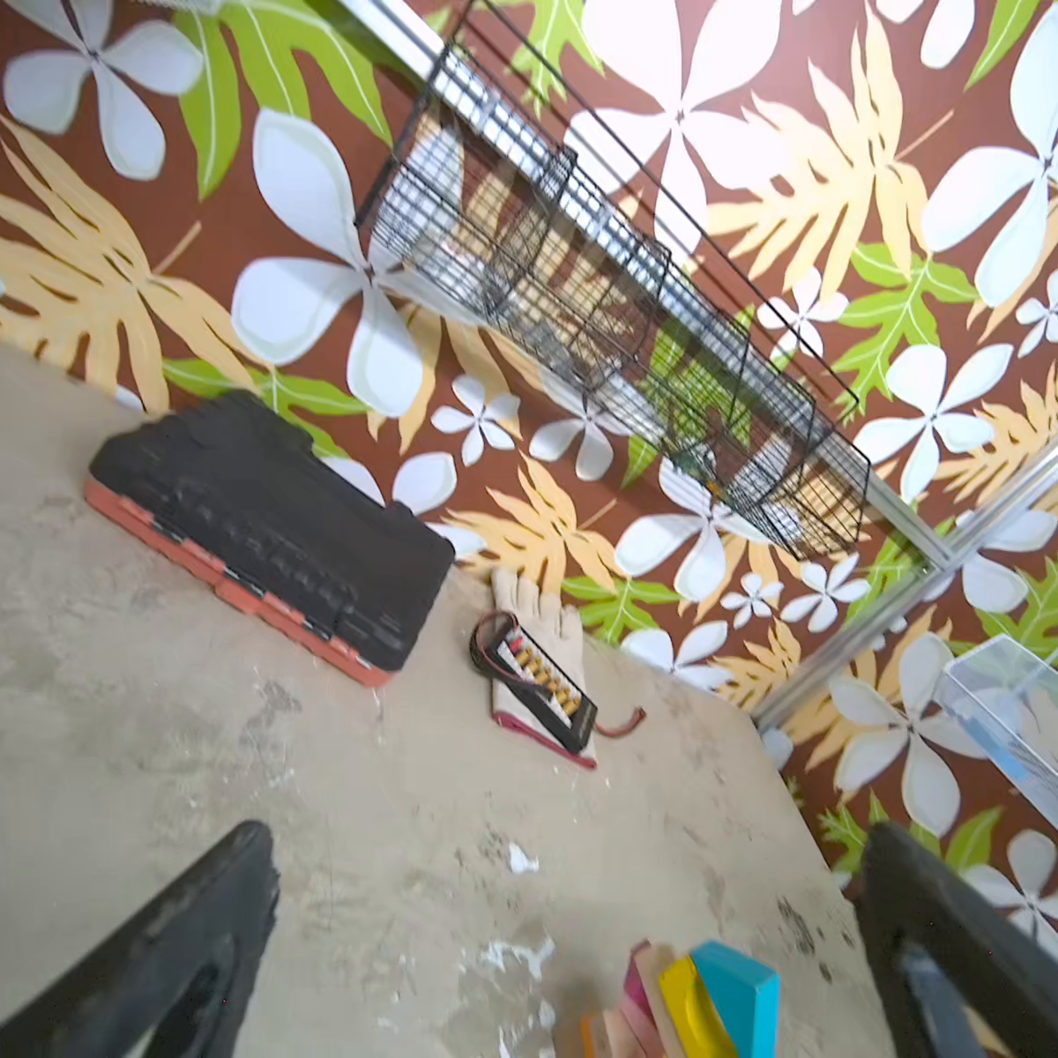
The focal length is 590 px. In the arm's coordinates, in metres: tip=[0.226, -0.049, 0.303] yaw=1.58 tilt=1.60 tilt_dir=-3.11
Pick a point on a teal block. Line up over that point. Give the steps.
Teal block: pixel (743, 986)
Spot straight below the gripper: below the image
Error right in the image ~ 0.235 m
Error up in the image ~ 0.124 m
Image right, in the arm's axes = (cos(yaw), sin(yaw)) = (cos(1.58), sin(1.58)) = (-0.009, 1.000)
Image up, in the arm's axes = (-sin(yaw), cos(yaw)) = (-1.000, -0.009)
Move = error right * image right + error up * image up = 0.235 * (-0.009, 1.000) + 0.124 * (-1.000, -0.009) = (-0.126, 0.234) m
New position = tip + move = (0.226, -0.049) + (-0.126, 0.234) = (0.100, 0.185) m
Length of the move = sqrt((-0.126)**2 + 0.234**2) = 0.266 m
Lined up already (within 0.02 m)? 0.266 >= 0.02, so no
